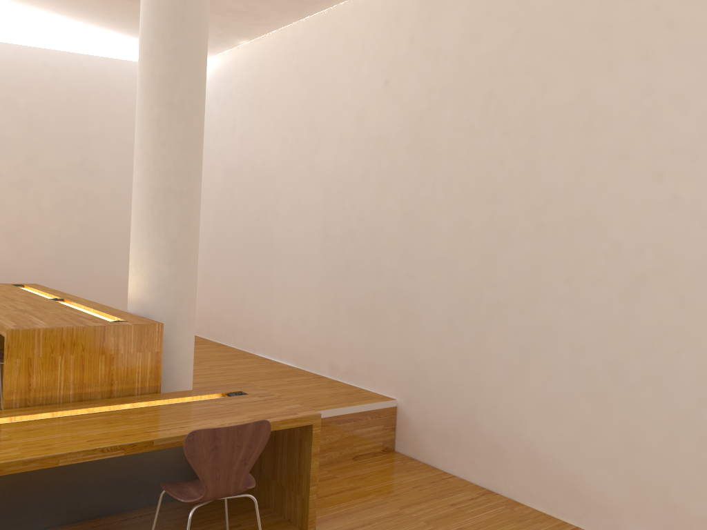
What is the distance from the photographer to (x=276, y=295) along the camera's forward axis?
19.0 feet

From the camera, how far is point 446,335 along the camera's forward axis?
4.11 meters

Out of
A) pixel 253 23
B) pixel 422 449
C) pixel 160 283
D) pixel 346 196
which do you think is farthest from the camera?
pixel 253 23

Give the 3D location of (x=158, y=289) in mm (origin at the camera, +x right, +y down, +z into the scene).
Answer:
(-1207, 152, 3789)

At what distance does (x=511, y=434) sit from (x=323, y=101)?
316 cm

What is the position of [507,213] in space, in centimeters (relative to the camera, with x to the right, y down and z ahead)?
(94, -32, 375)

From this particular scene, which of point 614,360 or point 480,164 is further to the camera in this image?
point 480,164

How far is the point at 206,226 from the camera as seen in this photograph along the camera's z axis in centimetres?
704

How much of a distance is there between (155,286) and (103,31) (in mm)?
3895

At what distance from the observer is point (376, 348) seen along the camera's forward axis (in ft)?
15.3

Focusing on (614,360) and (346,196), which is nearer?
(614,360)

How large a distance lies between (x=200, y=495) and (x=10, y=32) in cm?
560

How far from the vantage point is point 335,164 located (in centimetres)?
514

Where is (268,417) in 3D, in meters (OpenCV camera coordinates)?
(-0.41, 0.74, 2.96)

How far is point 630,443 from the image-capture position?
3.11m

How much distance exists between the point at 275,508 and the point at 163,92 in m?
2.53

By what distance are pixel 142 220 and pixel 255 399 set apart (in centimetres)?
136

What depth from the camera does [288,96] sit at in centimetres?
573

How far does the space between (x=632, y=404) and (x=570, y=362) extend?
387 millimetres

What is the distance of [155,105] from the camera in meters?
3.77

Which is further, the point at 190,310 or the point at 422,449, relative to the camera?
the point at 422,449

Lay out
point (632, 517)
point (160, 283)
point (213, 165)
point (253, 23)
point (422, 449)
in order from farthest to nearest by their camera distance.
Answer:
point (213, 165) → point (253, 23) → point (422, 449) → point (160, 283) → point (632, 517)

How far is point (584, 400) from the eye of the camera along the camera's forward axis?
332cm
